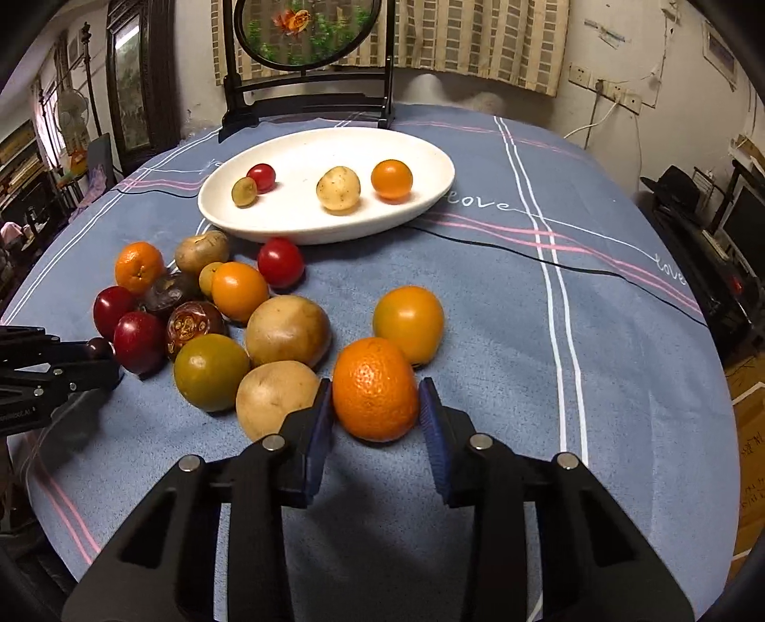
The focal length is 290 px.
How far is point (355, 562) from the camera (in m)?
0.089
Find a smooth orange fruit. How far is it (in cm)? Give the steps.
Position in the image: (409, 323)
Edges: (382, 296), (440, 344)
Apparent size = √((440 − 382)² + (344 − 296)²) = 75 px
True size ≈ 3.8 cm
Depth = focal length × true size / apparent size = 290 × 3.8 / 75 = 14.7 cm
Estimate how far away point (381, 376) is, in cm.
11.0
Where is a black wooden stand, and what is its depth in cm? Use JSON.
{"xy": [306, 103], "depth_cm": 47.0}
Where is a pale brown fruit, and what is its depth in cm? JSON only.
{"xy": [276, 398], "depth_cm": 10.7}
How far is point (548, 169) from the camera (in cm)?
33.2
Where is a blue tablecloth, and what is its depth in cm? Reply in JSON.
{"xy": [502, 335], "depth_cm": 16.5}
